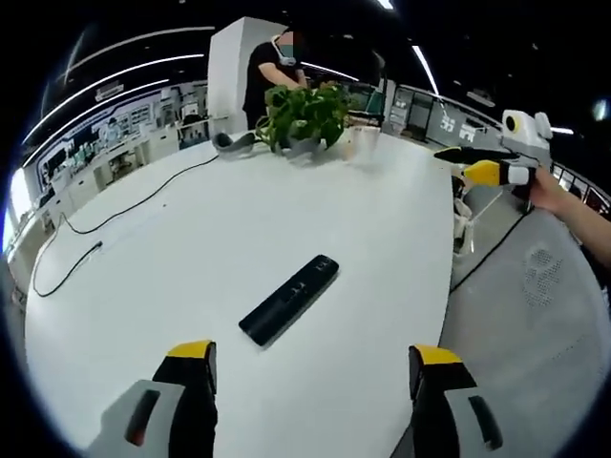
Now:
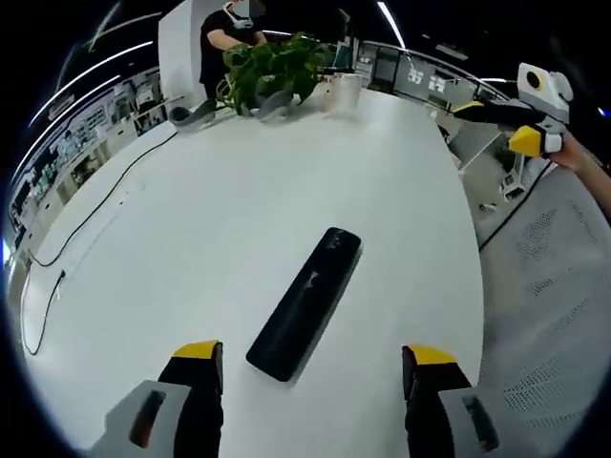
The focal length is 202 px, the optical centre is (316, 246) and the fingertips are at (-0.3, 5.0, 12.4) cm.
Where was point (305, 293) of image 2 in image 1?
[290, 294]
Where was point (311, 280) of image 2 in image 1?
[298, 287]
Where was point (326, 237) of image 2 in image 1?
[314, 260]
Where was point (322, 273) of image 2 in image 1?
[307, 284]
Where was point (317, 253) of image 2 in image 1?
[305, 270]
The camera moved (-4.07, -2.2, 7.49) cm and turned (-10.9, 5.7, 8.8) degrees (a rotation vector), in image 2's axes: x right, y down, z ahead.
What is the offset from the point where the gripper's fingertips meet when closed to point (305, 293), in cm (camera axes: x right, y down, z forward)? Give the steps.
Match in image 1: (290, 294)
Lens distortion: small
Corrected for the turn = (290, 294) rotated by (10.9, -5.7, -8.8) degrees = (275, 260)
Disparity in y = 260 - 293 = -33 px
Pixels from centre = 260 - 246 = 14 px
Depth = (focal length · move down - pixels from centre · move ahead) / disparity = (202 · (-2.2) - 14 · 7.49) / (-33) = (-444.4 - 104.86) / (-33) = -549.26 / (-33) = 16.6 cm
Right of the camera = (x - centre x) · depth / focal length = (305 - 316) · 16.6 / 202 = -0.9 cm
Down from the camera = (y - centre y) · depth / focal length = (293 - 246) · 16.6 / 202 = 3.9 cm
From the fingertips = (right, down, depth) - fingertips = (-0.9, 3.9, 16.6) - (-0.3, 5.0, 12.4) = (-0.6, -1.1, 4.2) cm
Between the fingers? no
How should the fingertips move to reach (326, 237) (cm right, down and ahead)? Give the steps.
Match in image 1: (314, 260)
Lens distortion: small
Corrected for the turn = (314, 260) rotated by (10.9, -5.7, -8.8) degrees = (293, 223)
Disparity in x = 293 - 326 = -33 px
Pixels from centre = 293 - 316 = -23 px
Depth = (focal length · move right - pixels from centre · move ahead) / disparity = (202 · (-4.07) - (-23) · 7.49) / (-33) = (-822.14 - (-172.27)) / (-33) = -649.87 / (-33) = 19.7 cm
Right of the camera = (x - centre x) · depth / focal length = (326 - 316) · 19.7 / 202 = 1.0 cm
Down from the camera = (y - centre y) · depth / focal length = (237 - 246) · 19.7 / 202 = -0.9 cm
From the fingertips = (right, down, depth) - fingertips = (1.0, -0.9, 19.7) - (-0.3, 5.0, 12.4) = (1.3, -5.9, 7.3) cm
Between the fingers? no
